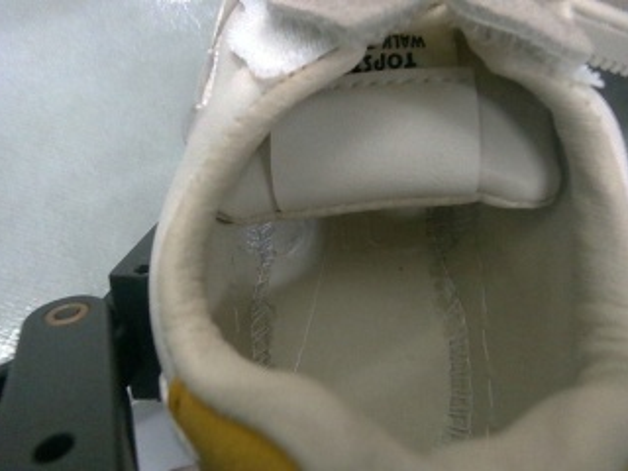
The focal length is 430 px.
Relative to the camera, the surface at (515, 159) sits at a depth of 67 mm.
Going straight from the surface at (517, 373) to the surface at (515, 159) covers 39 mm.
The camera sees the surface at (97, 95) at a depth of 132 mm.
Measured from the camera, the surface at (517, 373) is 76 mm away.
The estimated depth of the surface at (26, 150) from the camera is 126 mm.
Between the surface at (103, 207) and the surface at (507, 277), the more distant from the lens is the surface at (103, 207).
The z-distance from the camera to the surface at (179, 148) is 128 mm.
